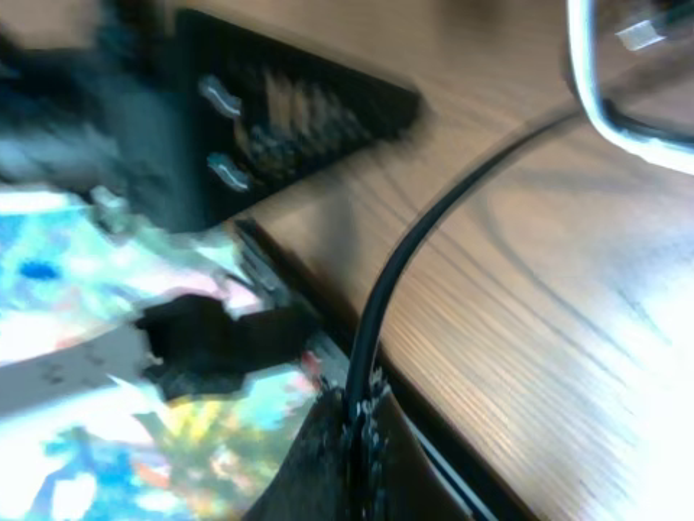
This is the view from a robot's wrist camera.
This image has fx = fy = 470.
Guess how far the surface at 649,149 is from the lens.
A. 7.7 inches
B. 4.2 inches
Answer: A. 7.7 inches
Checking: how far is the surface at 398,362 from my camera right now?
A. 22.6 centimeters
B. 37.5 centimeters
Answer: B. 37.5 centimeters
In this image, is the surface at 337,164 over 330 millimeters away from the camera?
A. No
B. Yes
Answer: A. No
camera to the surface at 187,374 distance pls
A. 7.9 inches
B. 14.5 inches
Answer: B. 14.5 inches
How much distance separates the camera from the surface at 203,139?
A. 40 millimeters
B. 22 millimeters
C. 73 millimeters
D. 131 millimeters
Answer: D. 131 millimeters
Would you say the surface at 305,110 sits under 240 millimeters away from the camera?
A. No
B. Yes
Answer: B. Yes
